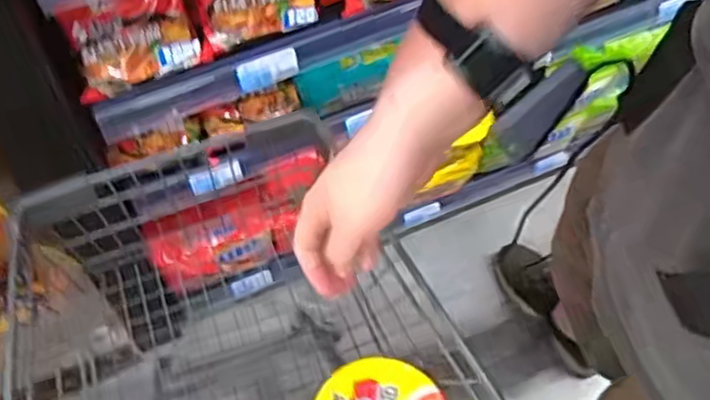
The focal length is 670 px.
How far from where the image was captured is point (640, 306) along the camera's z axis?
443mm

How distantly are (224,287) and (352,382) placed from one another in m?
0.638

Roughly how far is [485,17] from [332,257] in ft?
0.641

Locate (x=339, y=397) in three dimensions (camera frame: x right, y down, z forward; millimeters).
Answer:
(-17, 192, 661)

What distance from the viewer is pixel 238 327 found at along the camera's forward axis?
1.569 m

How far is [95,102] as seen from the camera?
769 mm

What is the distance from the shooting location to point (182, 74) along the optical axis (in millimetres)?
796

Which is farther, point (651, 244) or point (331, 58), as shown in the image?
point (331, 58)

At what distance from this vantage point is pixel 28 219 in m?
0.673

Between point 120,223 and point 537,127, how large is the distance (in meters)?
0.526

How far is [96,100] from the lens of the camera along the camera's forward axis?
76.7 centimetres

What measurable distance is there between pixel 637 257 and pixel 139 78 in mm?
570

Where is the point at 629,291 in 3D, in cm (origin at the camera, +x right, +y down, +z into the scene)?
(18.1, 6.0, 46.0)

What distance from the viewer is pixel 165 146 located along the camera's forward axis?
92.7 centimetres

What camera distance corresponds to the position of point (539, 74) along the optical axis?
1.413ft

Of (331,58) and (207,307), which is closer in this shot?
(331,58)

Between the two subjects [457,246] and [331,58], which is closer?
[331,58]

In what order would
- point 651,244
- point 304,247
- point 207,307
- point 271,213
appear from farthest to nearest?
point 207,307, point 271,213, point 304,247, point 651,244

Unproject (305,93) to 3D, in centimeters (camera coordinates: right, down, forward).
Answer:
(-7.4, -15.5, 96.5)

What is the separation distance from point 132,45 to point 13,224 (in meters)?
0.246

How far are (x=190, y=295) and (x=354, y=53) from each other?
582 millimetres

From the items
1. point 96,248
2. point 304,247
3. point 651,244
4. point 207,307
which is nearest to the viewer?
point 651,244

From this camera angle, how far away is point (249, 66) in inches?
32.63
